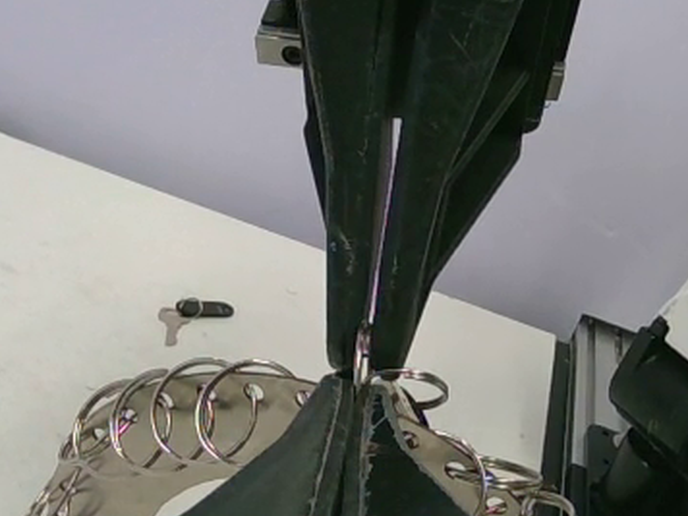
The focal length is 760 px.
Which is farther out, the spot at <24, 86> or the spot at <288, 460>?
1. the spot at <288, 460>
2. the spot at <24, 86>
2
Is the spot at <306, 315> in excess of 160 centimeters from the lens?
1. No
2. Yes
1
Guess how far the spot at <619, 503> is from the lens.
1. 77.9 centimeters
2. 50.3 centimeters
2
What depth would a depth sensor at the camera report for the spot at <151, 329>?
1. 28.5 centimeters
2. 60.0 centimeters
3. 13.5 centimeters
2
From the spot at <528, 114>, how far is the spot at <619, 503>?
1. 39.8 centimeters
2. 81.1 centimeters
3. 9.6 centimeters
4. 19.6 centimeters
1
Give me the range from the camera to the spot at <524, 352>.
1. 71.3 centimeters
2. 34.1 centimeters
1
